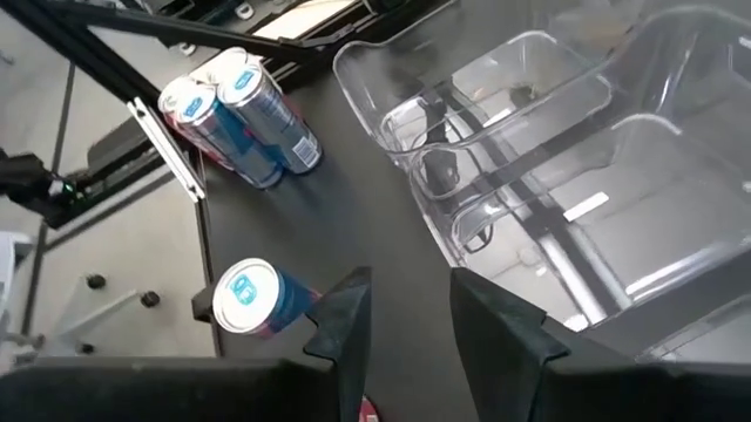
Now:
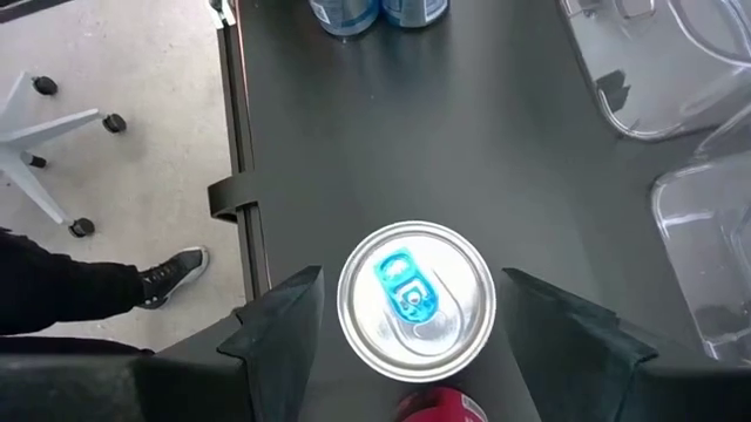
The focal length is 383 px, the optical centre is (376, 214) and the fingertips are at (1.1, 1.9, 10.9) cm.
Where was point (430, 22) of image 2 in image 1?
[311, 167]
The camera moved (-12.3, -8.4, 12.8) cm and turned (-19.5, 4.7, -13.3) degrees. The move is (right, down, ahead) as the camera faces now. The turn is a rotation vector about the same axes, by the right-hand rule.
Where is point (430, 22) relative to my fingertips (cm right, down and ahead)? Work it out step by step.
In image 1: (311, 167)
Lens distortion: small
Without the rotation = (311, 167) rotated by (19.5, -4.7, 13.3) degrees = (299, 2)
Disparity in x = 299 - 430 = -131 px
Pixels from centre = 299 - 376 = -77 px
Depth = (focal length · move right - pixels from centre · move ahead) / disparity = (383 · (-12.3) - (-77) · 12.8) / (-131) = (-4710.9 - (-985.6)) / (-131) = -3725.3 / (-131) = 28.4 cm
Right of the camera ≈ 4.0 cm
Down from the camera ≈ -14.4 cm
From the fingertips = (right, down, depth) - fingertips = (4.0, -14.4, 28.4) - (1.1, 1.9, 10.9) = (2.9, -16.3, 17.5) cm
Between the fingers? no
